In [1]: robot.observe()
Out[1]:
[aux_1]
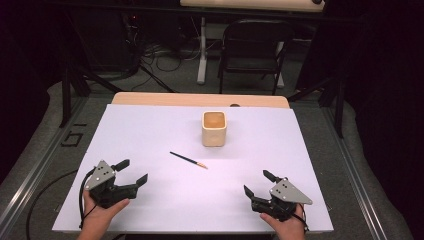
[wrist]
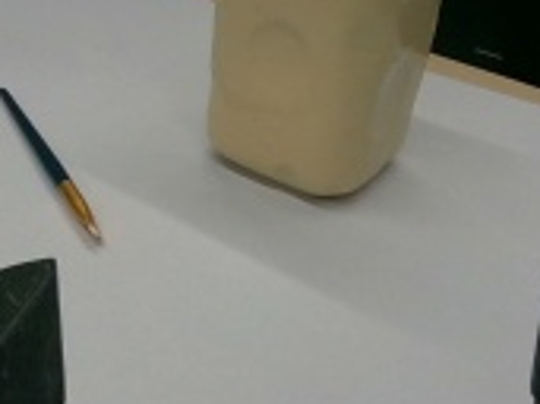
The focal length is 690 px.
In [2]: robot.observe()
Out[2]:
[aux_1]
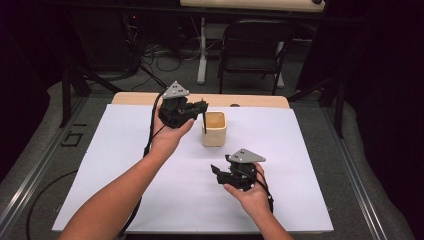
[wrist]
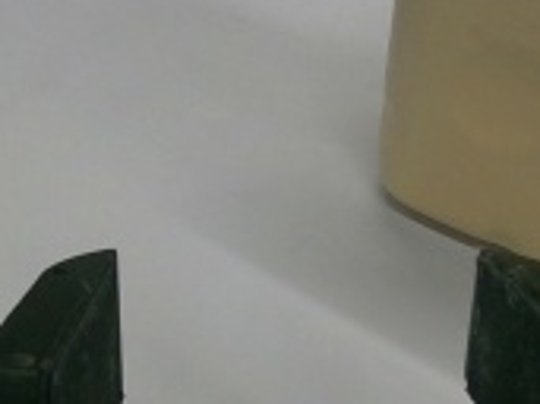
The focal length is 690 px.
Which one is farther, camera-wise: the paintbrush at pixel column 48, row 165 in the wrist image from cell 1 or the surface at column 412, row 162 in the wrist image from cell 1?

The surface at column 412, row 162 in the wrist image from cell 1.

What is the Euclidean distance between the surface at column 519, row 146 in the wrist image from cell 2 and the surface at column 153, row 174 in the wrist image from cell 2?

About 135 mm, straight-line.

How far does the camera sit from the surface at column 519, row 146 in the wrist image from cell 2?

I'd say 197 mm.

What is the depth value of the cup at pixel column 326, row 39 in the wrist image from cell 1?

Around 275 mm.

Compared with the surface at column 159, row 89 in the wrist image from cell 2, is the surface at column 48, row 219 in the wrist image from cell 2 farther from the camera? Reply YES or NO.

NO

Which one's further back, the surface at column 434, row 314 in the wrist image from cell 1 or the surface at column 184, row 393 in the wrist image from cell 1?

It would be the surface at column 434, row 314 in the wrist image from cell 1.

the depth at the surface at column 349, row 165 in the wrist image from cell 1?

About 305 mm.

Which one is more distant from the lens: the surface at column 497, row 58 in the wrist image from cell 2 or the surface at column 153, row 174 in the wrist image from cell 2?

The surface at column 153, row 174 in the wrist image from cell 2 is farther.

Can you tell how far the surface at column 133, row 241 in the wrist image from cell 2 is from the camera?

Close to 242 mm.

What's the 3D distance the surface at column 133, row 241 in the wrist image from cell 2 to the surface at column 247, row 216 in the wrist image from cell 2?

42 mm or so.

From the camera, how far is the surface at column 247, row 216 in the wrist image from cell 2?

I'd estimate 250 mm.

